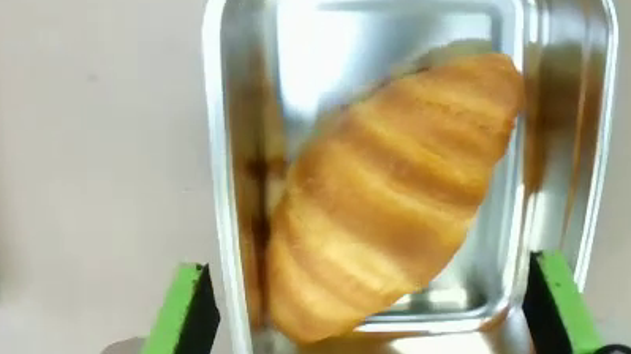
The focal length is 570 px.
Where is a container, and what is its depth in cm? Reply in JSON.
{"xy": [317, 16], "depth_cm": 20.8}
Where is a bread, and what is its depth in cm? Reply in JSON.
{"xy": [388, 187], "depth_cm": 19.3}
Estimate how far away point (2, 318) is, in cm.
26.3
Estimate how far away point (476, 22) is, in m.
0.211
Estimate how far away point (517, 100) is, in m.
0.197
